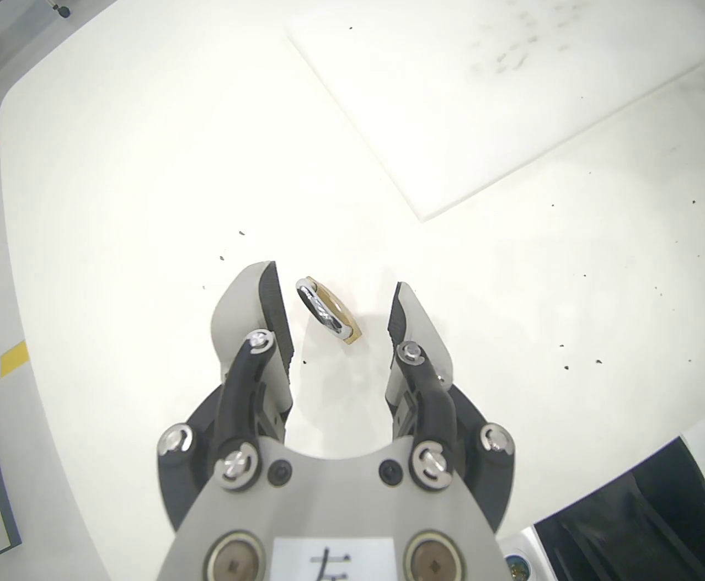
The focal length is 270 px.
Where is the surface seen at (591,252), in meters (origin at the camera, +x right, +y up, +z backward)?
(0.152, 0.024, -0.165)

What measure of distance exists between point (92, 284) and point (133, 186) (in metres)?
0.088

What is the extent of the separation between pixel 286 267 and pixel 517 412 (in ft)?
0.576

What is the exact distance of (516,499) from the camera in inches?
6.19

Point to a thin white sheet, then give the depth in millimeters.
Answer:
[468, 99], 179 millimeters

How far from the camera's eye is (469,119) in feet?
0.585

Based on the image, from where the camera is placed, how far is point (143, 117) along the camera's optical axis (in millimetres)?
208

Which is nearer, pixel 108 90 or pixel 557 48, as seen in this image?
pixel 557 48

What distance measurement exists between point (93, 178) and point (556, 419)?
0.397 metres

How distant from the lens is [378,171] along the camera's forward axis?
0.598ft

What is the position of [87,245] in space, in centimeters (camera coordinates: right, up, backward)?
(-22.3, 3.8, -20.3)

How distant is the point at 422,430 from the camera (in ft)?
0.224

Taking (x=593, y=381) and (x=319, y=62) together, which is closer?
(x=593, y=381)

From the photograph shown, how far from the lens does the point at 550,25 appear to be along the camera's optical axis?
17.8 centimetres

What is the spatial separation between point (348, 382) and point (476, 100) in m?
0.211

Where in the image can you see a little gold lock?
(330, 310)

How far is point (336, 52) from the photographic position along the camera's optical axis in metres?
0.194

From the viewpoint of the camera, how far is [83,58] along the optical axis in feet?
0.745

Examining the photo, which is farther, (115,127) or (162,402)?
(115,127)
